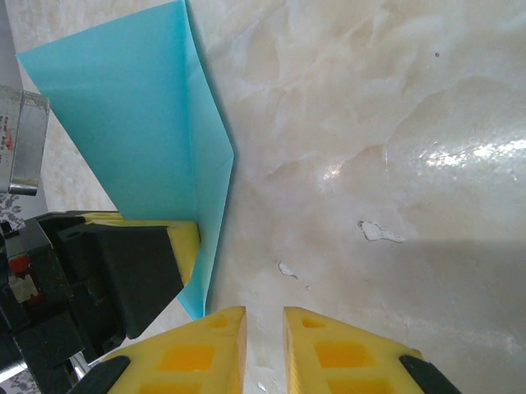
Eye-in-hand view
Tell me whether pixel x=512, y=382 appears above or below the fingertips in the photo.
below
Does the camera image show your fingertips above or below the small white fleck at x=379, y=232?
below
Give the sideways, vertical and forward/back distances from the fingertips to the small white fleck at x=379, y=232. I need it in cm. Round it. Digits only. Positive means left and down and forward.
-4, -1, 3
